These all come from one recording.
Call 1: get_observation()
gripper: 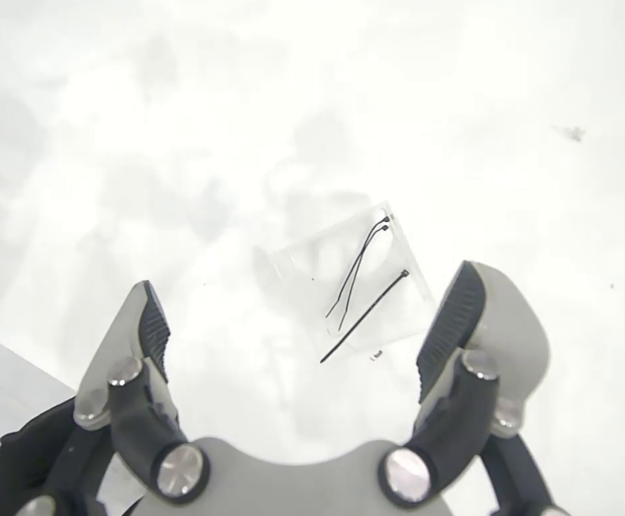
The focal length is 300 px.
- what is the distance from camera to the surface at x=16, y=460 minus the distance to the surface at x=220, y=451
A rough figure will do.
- about 50 centimeters
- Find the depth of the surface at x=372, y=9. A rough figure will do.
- about 22 centimeters
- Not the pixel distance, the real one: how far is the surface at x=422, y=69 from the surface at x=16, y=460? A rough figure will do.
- about 94 centimeters
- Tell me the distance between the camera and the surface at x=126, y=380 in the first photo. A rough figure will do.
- about 8 centimeters
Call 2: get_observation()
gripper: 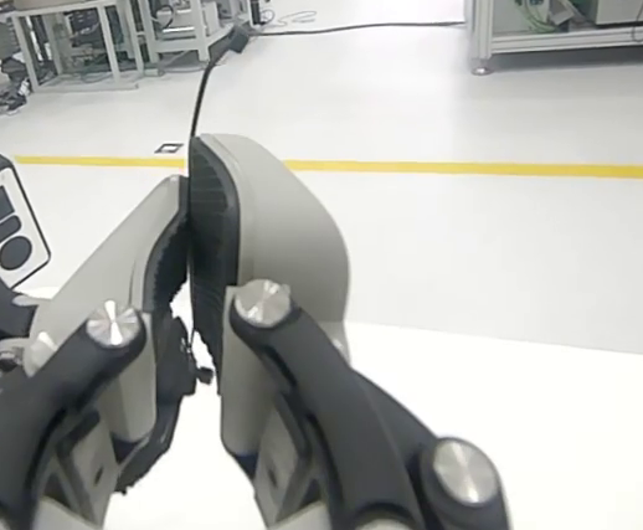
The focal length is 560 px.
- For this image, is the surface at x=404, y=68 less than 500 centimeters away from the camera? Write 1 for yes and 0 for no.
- 1
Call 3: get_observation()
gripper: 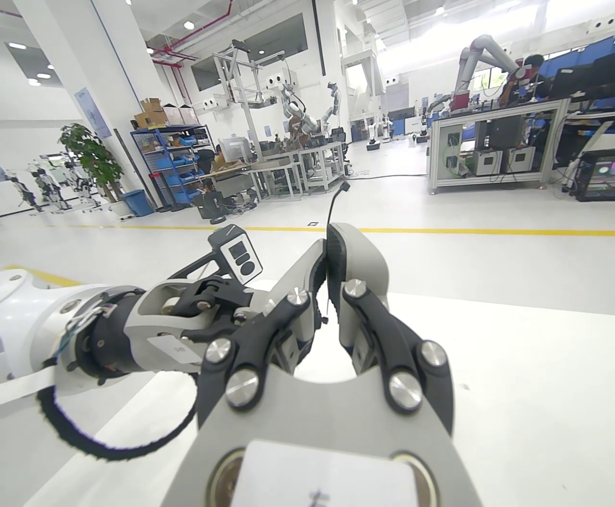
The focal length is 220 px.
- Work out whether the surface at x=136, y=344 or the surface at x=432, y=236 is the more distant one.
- the surface at x=432, y=236
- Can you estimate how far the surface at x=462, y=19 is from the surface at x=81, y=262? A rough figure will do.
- about 819 centimeters
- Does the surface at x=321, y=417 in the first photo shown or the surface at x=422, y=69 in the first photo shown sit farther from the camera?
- the surface at x=321, y=417 in the first photo shown
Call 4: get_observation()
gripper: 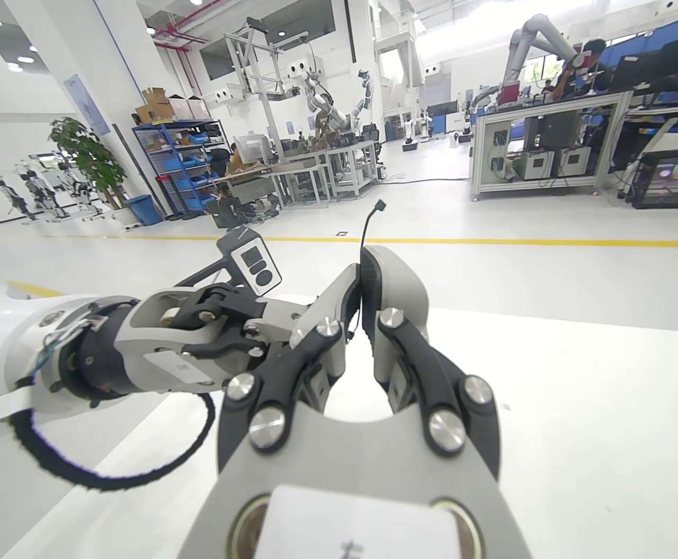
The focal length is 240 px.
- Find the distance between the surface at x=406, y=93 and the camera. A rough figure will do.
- about 552 centimeters
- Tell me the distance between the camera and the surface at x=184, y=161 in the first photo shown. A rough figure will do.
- about 26 centimeters
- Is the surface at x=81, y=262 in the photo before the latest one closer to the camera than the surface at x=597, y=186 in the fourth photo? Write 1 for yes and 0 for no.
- 0
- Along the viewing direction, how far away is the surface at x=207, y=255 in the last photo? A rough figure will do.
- about 284 centimeters
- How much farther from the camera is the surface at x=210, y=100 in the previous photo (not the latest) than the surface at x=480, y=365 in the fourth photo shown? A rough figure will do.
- 515 centimeters
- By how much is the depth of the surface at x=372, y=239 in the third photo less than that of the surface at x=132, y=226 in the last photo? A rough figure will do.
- 231 centimeters
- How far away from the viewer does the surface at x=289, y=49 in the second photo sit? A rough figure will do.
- about 383 centimeters
